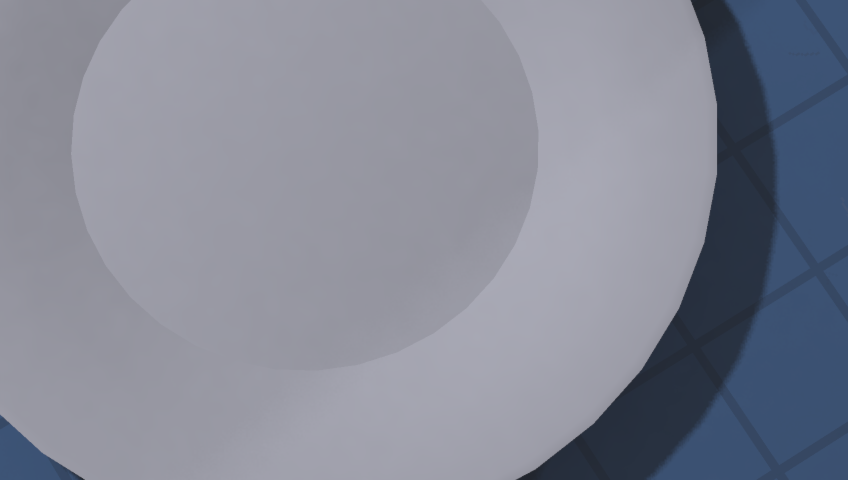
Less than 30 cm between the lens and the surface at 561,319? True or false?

false

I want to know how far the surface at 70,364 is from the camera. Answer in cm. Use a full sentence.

From where the picture was taken, the surface at 70,364 is about 73.8 cm away.

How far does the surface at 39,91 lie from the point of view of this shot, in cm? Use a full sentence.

The image puts the surface at 39,91 at a depth of 76.5 cm.

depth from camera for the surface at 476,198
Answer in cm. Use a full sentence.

The camera sees the surface at 476,198 at a depth of 76.2 cm.

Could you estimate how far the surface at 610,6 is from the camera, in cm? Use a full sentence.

From the viewpoint of this photo, the surface at 610,6 is 76.8 cm away.

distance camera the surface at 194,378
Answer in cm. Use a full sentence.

The surface at 194,378 has a depth from the camera of 74.4 cm.

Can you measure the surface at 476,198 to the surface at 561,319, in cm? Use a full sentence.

The distance separating the surface at 476,198 and the surface at 561,319 is roughly 4.5 cm.

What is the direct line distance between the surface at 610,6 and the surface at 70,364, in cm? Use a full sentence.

The estimated distance from the surface at 70,364 to the surface at 610,6 is 18.8 cm.

